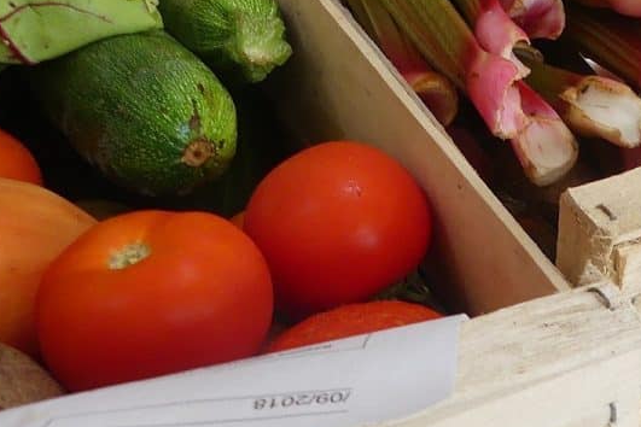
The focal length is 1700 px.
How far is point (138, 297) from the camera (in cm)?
68.8
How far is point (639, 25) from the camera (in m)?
0.798
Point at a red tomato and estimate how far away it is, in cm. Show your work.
Location: (152, 298)
Edges: (36, 327), (264, 272)
Size in pixels = sqrt((264 - 36)^2 + (327 - 272)^2) = 235 px
Actual size: about 9.6 cm
Distance = focal length * actual size / size in pixels = 1700 * 9.6 / 235 = 69.4 cm
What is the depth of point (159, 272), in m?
0.693
